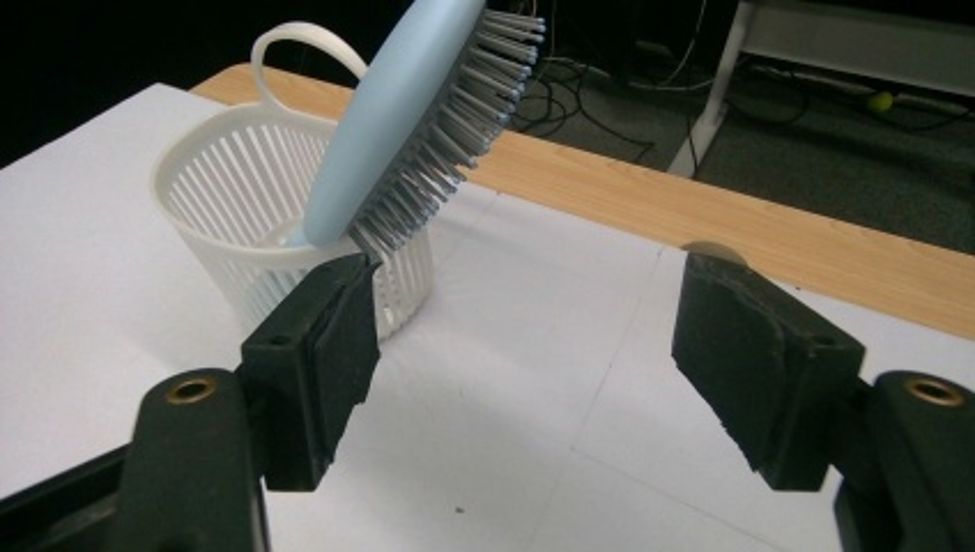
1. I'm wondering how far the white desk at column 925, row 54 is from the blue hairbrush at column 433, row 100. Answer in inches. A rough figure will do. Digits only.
62
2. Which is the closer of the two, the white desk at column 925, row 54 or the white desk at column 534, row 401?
white desk at column 534, row 401
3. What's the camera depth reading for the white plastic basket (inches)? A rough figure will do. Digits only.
12
